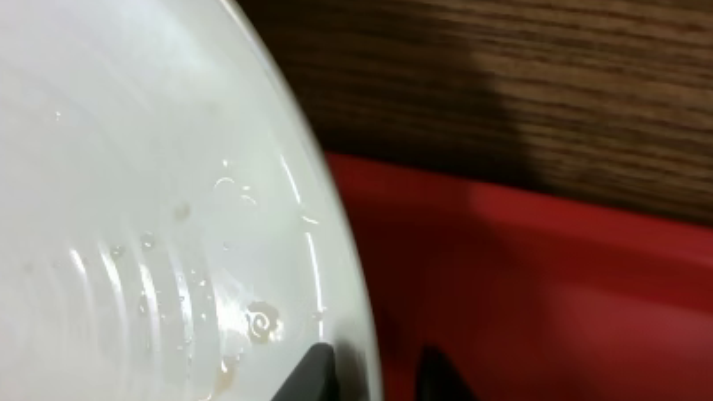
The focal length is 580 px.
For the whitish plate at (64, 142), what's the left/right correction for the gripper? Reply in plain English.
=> I need to move sideways to line up with the whitish plate at (64, 142), and the move is 58 mm to the left.
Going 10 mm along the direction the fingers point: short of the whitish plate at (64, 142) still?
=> yes
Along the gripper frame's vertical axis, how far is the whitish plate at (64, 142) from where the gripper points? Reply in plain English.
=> The TCP, moving up or down in the gripper's own frame to center on the whitish plate at (64, 142), needs to go 29 mm up.
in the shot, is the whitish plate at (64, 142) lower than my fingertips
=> No.
